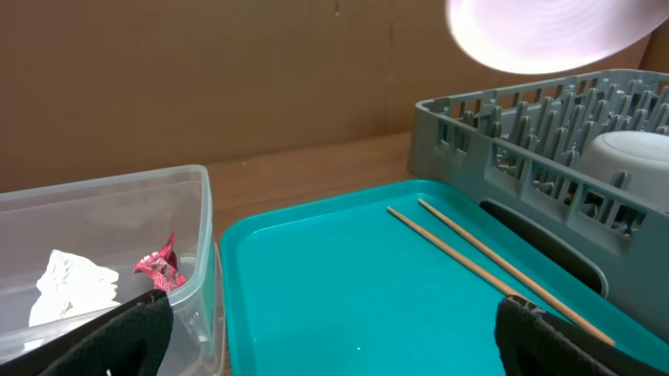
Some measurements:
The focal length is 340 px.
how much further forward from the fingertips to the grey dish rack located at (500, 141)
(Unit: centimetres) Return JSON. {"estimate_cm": 29}
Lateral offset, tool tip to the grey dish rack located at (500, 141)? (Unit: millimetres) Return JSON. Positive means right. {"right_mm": 181}
